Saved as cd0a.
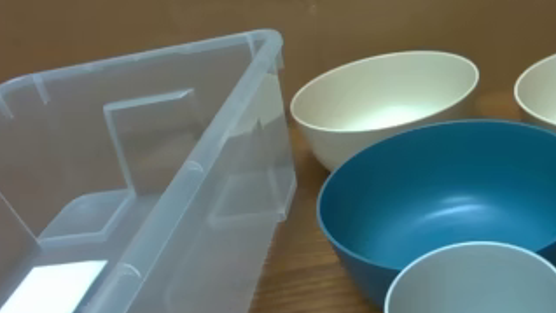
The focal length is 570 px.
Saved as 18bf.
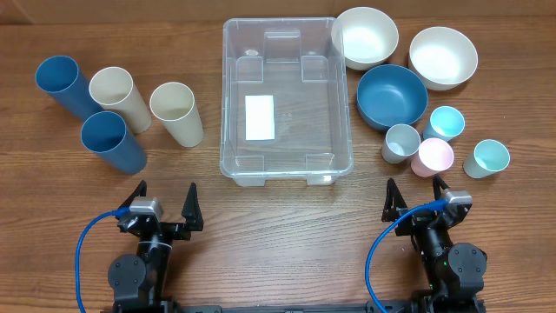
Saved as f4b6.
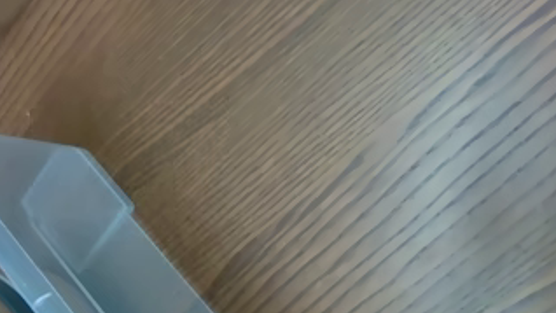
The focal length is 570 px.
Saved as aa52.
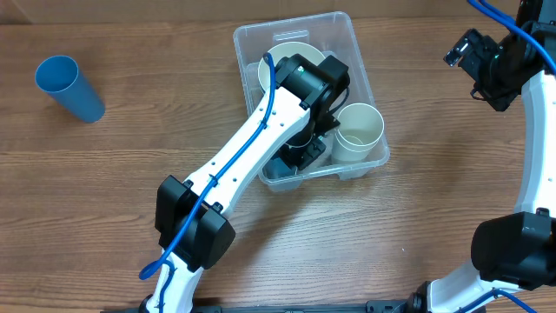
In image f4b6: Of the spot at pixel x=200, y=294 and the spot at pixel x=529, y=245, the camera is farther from the spot at pixel x=200, y=294.
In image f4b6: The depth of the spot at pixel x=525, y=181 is 299 mm.
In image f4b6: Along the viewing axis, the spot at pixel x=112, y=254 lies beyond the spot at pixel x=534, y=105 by 126 mm.
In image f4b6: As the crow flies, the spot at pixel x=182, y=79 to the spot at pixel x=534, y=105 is 226 mm.
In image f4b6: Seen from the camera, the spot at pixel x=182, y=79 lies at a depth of 396 mm.
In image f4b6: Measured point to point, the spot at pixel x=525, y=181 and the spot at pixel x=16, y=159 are 323 mm apart.
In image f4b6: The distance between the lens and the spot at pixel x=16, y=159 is 396 mm.
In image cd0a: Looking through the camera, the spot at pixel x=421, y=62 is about 560 mm away.
